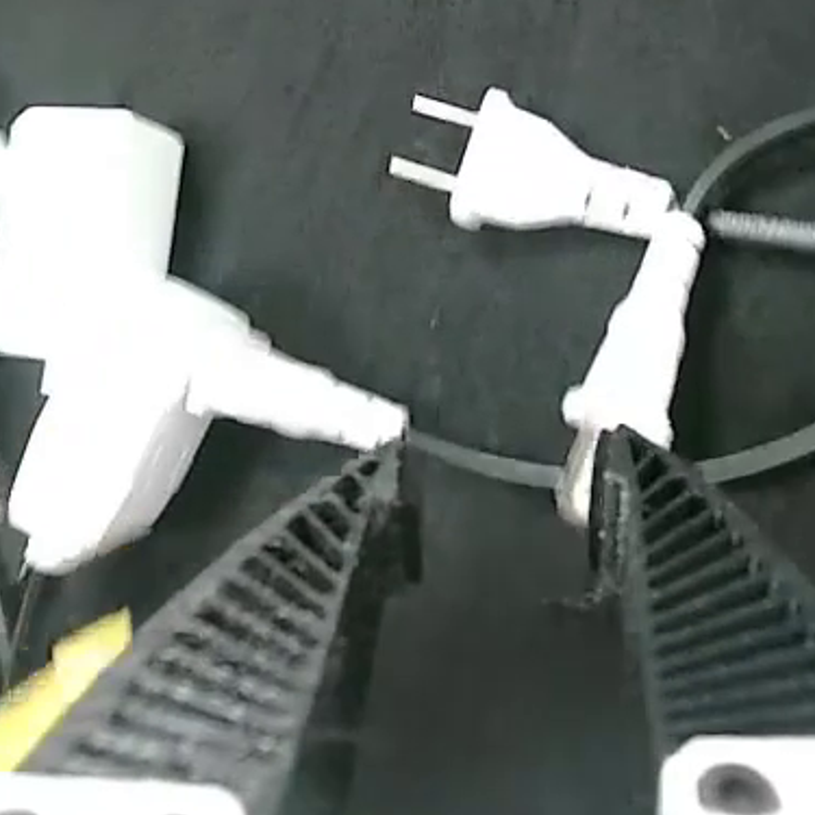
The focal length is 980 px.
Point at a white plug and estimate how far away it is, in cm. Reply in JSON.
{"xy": [522, 179], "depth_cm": 18.0}
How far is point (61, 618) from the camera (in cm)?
21.0
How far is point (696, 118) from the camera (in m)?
0.180
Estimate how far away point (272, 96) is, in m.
0.211
